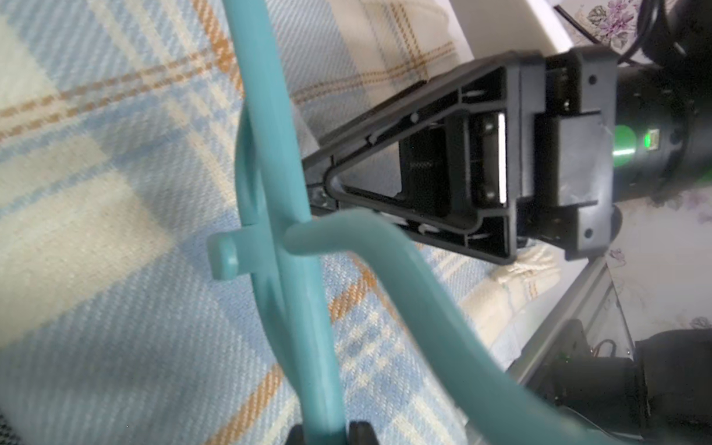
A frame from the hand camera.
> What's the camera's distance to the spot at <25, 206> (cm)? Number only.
10
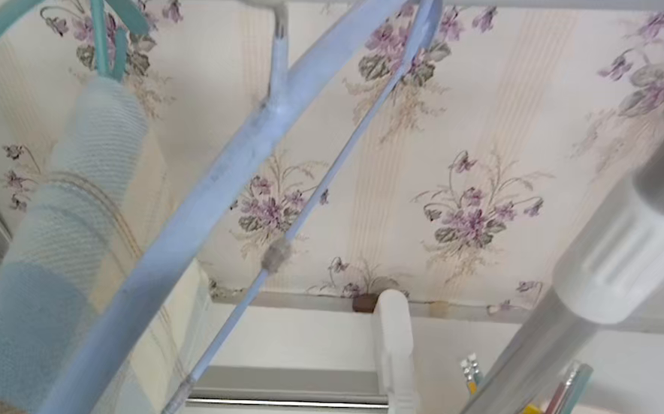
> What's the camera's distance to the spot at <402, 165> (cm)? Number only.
49
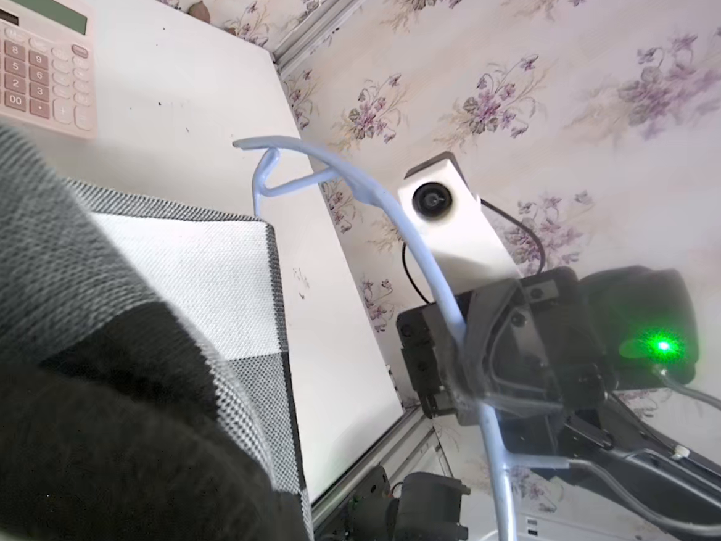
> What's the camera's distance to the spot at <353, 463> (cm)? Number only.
61
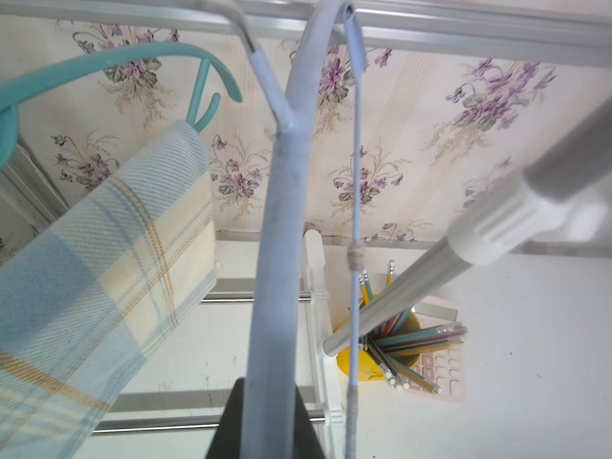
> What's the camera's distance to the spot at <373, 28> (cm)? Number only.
28
